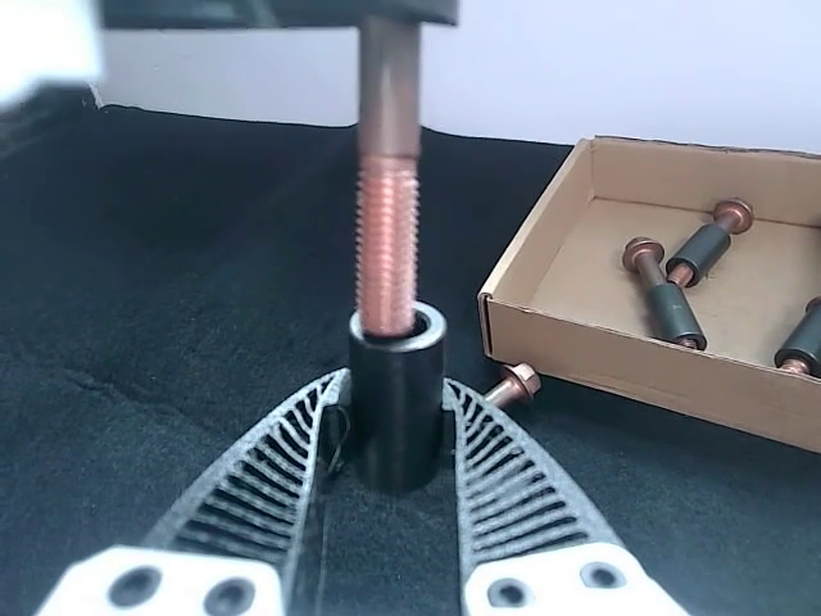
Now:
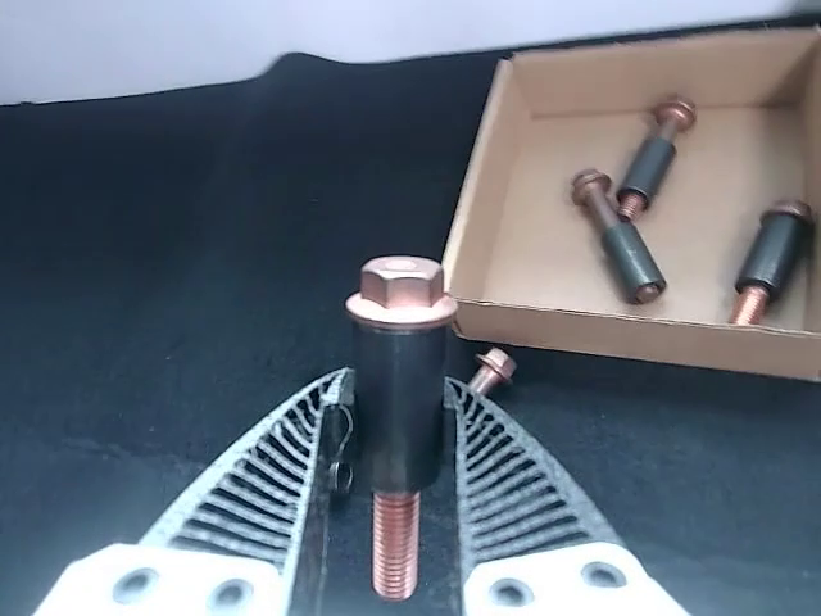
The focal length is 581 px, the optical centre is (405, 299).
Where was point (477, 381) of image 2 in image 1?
[496, 393]
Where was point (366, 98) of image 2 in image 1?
[442, 159]
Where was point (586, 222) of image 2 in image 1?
[632, 285]
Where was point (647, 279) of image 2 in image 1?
[688, 331]
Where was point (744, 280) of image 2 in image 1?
[786, 352]
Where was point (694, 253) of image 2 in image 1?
[736, 328]
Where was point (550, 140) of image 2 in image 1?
[609, 218]
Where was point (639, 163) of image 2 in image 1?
[693, 241]
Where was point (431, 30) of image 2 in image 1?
[516, 117]
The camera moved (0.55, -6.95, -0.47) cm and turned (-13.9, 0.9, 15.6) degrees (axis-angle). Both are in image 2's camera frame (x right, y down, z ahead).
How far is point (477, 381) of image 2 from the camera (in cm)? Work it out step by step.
In image 1: (496, 393)
Lens distortion: small
Corrected for the turn = (496, 393) rotated by (13.9, -0.9, -15.6) degrees = (489, 226)
Disparity in y = 226 - 381 = -155 px
Pixels from centre = 226 - 299 = -73 px
Depth = (focal length × move down - pixels from centre × move ahead) / disparity = (581 × (-6.95) - (-73) × (-0.47)) / (-155) = (-4037.95 - 34.31) / (-155) = -4072.26 / (-155) = 26.3 cm
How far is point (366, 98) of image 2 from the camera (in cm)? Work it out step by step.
In image 1: (442, 159)
Lens distortion: small
Corrected for the turn = (442, 159) rotated by (13.9, -0.9, -15.6) degrees = (373, -5)
Disparity in y = -5 - 98 = -103 px
Pixels from centre = -5 - 299 = -304 px
Depth = (focal length × move down - pixels from centre × move ahead) / disparity = (581 × (-6.95) - (-304) × (-0.47)) / (-103) = (-4037.95 - 142.88) / (-103) = -4180.83 / (-103) = 40.6 cm
